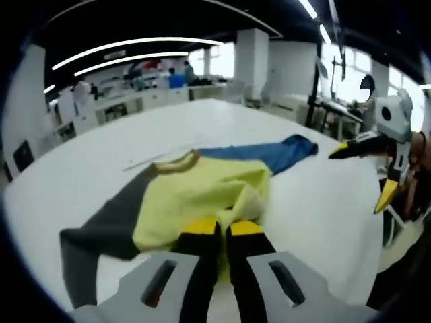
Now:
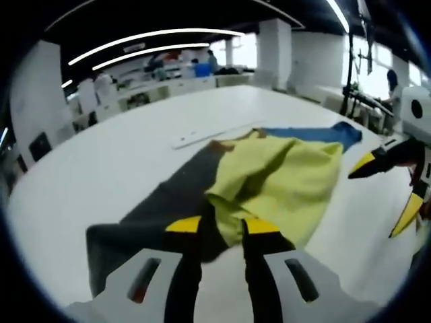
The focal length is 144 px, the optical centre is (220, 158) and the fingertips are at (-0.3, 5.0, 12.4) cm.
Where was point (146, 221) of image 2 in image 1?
[107, 227]
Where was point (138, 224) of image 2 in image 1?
[100, 229]
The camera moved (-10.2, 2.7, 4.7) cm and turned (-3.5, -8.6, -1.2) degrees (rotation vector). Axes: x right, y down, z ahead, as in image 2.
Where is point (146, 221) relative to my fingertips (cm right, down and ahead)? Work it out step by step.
Match in image 1: (107, 227)
Lens distortion: too large to triangulate
Depth ≈ 15.2 cm
Right of the camera ≈ -9.4 cm
Down from the camera ≈ 8.0 cm
From the fingertips = (right, down, depth) − fingertips = (-9.4, 8.0, 15.2) − (-0.3, 5.0, 12.4) = (-9.1, 3.0, 2.8) cm
Between the fingers? no
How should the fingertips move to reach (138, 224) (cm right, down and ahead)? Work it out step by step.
Match in image 1: (100, 229)
Lens distortion: too large to triangulate
Depth ≈ 14.1 cm
Right of the camera ≈ -10.1 cm
Down from the camera ≈ 8.2 cm
From the fingertips = (right, down, depth) − fingertips = (-10.1, 8.2, 14.1) − (-0.3, 5.0, 12.4) = (-9.8, 3.2, 1.7) cm
Between the fingers? no
